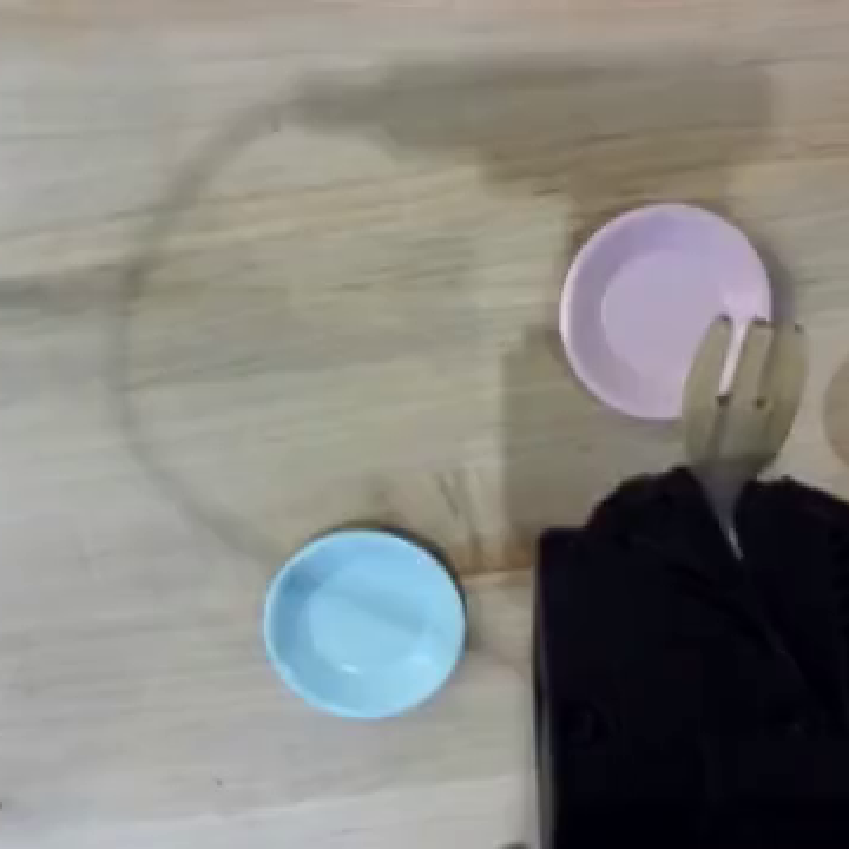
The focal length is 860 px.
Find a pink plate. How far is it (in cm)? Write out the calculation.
Location: (668, 272)
Opposite edges: (582, 383), (730, 224)
Apparent span = √((730 - 582)² + (383 - 224)²) = 217 px
Physical span ≈ 7.9 cm
Distance from the camera = focal length · physical span / apparent span = 860 · 7.9 / 217 = 31.3 cm
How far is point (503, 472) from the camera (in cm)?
34.1
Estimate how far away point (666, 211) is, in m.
0.311
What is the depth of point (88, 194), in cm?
31.1
